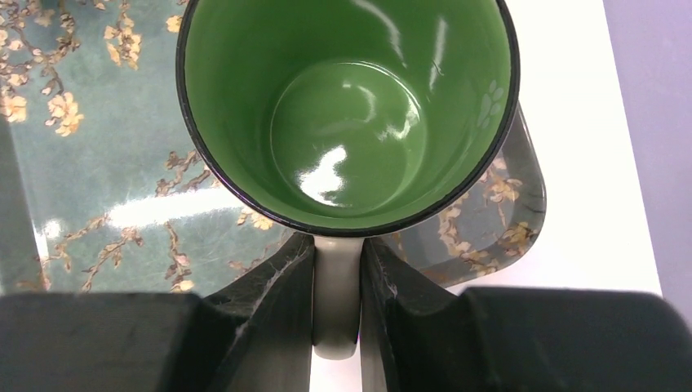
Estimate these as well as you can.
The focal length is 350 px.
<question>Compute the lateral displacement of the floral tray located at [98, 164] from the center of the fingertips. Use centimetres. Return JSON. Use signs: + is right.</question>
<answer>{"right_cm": -14.2}</answer>
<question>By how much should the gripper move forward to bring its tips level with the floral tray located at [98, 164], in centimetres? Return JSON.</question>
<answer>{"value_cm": 6.3}</answer>
